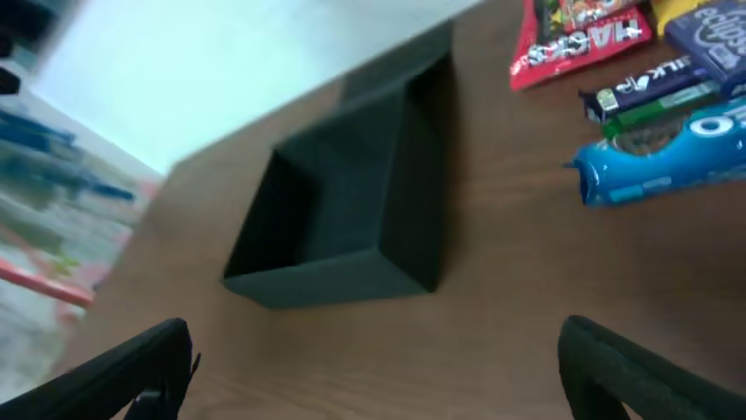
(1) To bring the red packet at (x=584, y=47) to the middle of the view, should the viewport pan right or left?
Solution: right
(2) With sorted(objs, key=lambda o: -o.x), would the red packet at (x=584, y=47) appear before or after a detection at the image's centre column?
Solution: before
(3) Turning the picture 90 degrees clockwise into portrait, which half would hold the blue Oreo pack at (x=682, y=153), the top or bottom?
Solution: bottom
